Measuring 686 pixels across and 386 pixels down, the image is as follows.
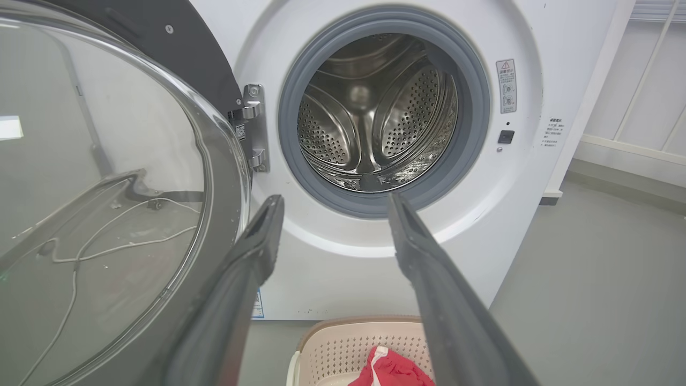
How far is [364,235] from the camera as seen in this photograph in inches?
20.40

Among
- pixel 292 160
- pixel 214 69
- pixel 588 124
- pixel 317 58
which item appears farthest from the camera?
pixel 588 124

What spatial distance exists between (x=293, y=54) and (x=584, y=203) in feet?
4.910

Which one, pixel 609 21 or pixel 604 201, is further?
pixel 604 201

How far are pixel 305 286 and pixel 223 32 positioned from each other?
47.2cm

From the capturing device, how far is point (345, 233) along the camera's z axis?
51.6cm

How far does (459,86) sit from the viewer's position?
0.415 meters

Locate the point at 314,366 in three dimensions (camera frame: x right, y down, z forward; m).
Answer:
(-0.047, 0.340, 0.489)

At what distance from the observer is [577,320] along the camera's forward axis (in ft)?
2.165

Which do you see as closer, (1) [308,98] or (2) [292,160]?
(2) [292,160]

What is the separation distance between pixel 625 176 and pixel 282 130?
6.309ft

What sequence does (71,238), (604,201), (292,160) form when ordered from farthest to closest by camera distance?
(604,201) → (292,160) → (71,238)

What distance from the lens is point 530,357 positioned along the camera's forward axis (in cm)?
55.9

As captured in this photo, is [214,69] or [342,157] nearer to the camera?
[214,69]

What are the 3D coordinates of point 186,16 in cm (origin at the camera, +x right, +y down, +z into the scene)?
(-15.2, -16.8, 25.6)

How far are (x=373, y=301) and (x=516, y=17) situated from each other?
564 millimetres

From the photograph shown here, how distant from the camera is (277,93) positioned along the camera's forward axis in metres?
0.403

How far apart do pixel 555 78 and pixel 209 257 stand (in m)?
0.541

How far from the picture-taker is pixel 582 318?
666mm

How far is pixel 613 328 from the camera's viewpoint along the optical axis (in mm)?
636

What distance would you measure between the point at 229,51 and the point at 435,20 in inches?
11.12

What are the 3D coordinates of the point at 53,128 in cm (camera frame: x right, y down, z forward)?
(-21.2, -4.2, 18.5)

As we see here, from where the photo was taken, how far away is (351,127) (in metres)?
0.795
